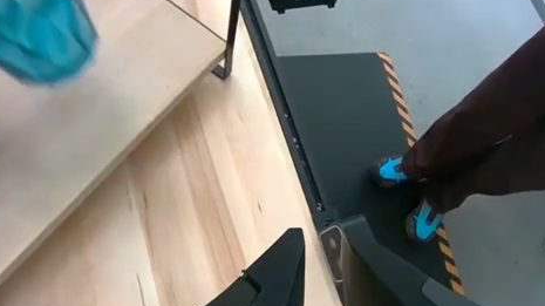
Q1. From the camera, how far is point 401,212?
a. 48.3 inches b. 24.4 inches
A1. a. 48.3 inches

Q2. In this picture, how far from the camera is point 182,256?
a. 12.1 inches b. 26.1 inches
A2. a. 12.1 inches

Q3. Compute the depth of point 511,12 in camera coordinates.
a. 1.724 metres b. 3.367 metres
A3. a. 1.724 metres

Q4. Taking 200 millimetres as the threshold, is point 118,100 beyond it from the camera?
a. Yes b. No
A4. a. Yes

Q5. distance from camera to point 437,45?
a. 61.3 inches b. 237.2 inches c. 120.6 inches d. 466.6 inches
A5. a. 61.3 inches

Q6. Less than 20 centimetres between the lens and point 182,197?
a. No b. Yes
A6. a. No

